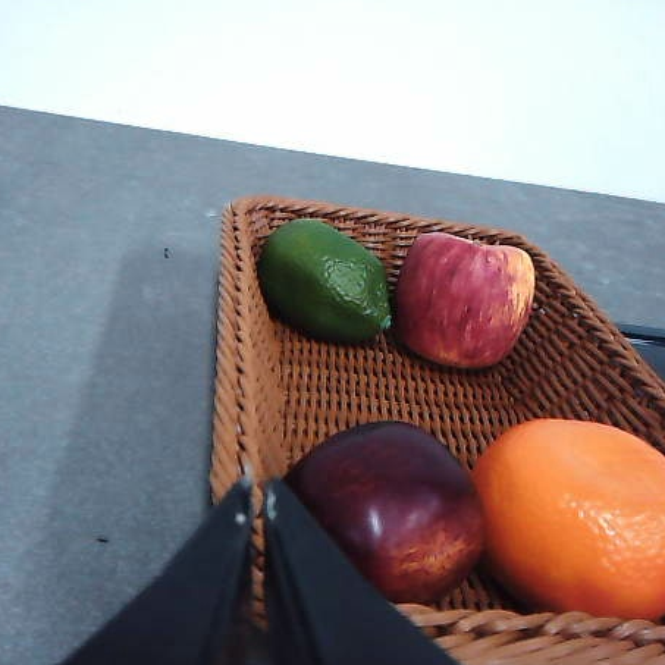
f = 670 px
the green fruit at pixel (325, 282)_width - 57 mm.
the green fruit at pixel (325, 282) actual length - 82 mm.
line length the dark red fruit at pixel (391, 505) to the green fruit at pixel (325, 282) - 170 mm.
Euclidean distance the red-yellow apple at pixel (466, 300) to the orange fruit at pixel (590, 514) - 144 mm.
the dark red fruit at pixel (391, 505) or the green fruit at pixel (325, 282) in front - The dark red fruit.
